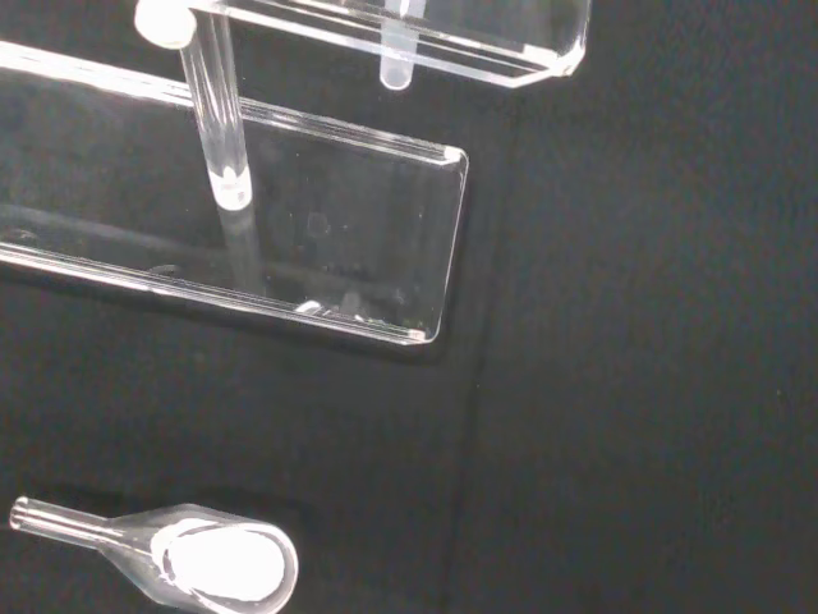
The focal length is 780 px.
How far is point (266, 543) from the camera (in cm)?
29.0
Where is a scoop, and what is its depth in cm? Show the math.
Location: (191, 564)
Opposite edges: (9, 514), (295, 582)
Size in pixels = √((295 - 9)² + (582 - 514)²) = 294 px
Real size ≈ 10.6 cm
Depth = focal length · real size / size in pixels = 780 · 10.6 / 294 = 28.1 cm
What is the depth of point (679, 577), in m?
0.32
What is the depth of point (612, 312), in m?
0.35
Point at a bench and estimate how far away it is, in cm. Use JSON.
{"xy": [639, 384], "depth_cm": 34.5}
